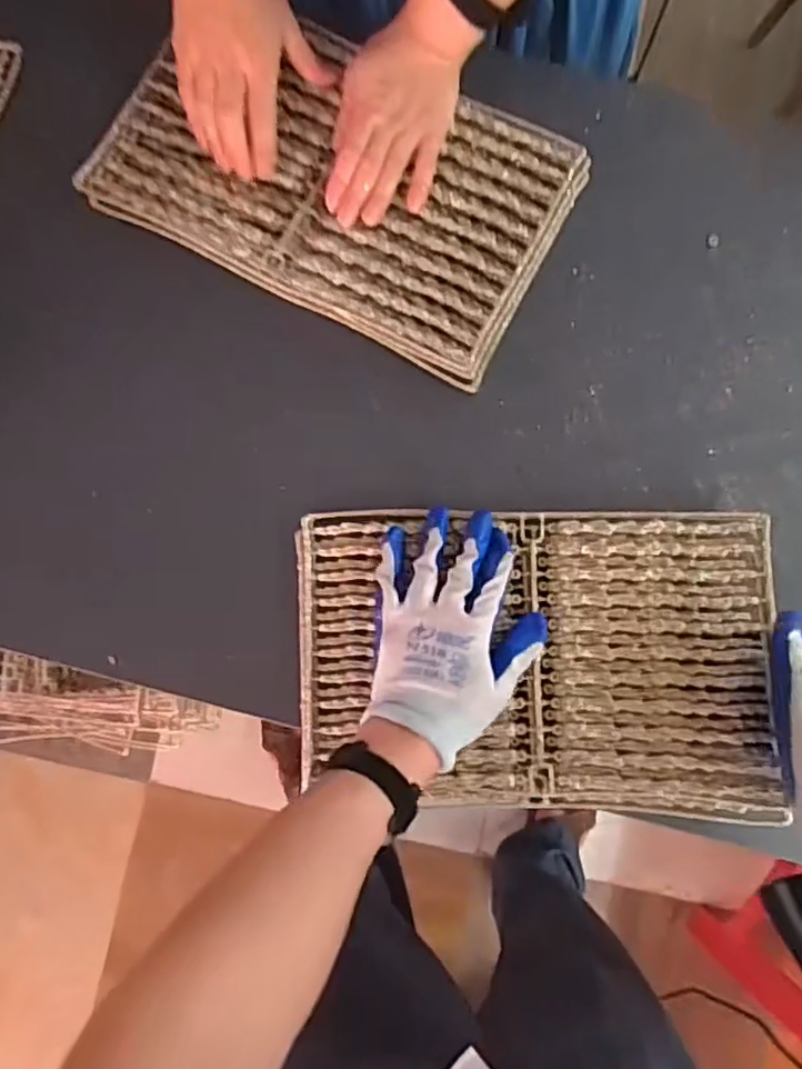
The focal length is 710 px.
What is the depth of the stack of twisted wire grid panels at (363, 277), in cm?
57.9
